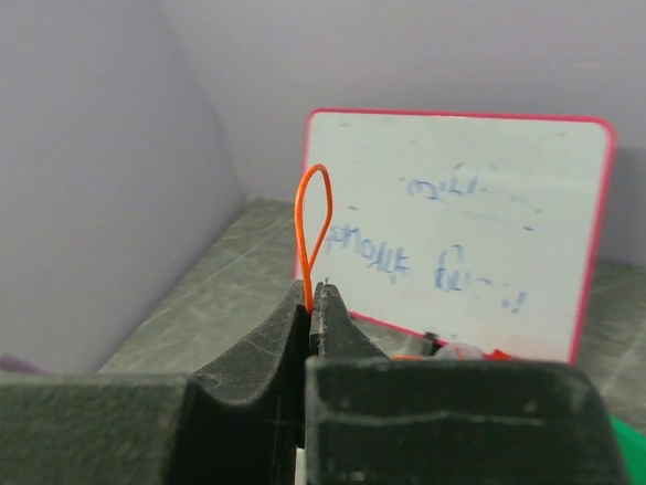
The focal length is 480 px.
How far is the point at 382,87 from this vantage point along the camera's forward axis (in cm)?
70.1

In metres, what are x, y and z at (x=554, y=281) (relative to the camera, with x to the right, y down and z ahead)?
(0.265, 0.044, 0.540)

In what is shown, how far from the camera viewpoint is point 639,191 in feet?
1.96

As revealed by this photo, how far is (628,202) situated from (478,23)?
0.30 m

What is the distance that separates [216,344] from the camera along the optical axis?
2.594ft

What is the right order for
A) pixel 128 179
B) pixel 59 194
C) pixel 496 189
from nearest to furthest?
pixel 496 189
pixel 59 194
pixel 128 179

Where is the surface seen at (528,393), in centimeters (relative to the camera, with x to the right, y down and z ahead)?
(1.4, 1.0, 3.2)

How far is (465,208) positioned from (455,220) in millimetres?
20

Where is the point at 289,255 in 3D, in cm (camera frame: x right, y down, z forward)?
(-6.1, 2.5, 89.4)

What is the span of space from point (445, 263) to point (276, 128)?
43.7cm

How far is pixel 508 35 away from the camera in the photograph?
55.5cm

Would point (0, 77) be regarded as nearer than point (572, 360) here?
No

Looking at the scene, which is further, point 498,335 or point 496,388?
point 498,335

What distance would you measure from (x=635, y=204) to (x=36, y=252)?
0.85 m

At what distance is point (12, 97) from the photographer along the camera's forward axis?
0.66 m

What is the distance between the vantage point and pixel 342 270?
2.362ft

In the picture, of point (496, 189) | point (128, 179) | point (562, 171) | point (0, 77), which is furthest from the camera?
point (128, 179)

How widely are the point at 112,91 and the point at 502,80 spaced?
0.60 metres

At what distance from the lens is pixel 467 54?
23.52 inches

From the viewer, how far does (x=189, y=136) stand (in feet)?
3.03

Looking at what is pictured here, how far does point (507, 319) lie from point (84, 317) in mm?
664

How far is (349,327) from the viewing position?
0.10 metres

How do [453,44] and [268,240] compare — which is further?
[268,240]
